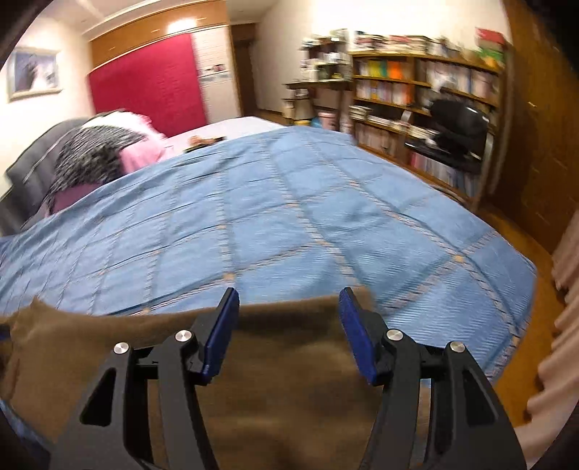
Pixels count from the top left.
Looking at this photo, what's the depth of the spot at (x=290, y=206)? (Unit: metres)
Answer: I'd estimate 0.40 metres.
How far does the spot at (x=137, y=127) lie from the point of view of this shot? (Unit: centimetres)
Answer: About 141 centimetres.
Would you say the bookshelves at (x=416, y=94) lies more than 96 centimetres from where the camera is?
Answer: yes
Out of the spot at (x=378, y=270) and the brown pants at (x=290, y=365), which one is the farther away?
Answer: That would be the spot at (x=378, y=270).
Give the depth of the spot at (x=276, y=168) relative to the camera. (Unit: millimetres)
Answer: Its depth is about 527 millimetres.
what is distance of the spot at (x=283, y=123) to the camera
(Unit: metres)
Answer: Around 3.55 metres.
